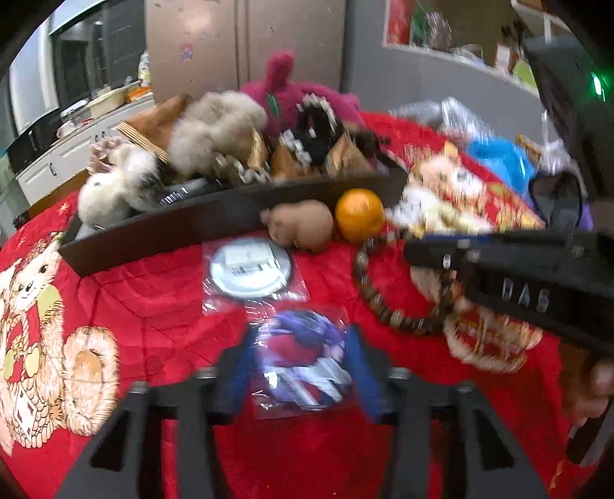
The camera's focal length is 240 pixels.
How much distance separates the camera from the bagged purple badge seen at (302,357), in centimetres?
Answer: Roughly 11 cm.
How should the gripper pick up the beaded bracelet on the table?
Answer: Pinch it gently and lift it slowly so the string of beads doesn't snag or snap.
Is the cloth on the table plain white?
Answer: No, it's red with a printed pattern.
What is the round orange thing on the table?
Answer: It looks like an orange, either a real fruit or a toy one.
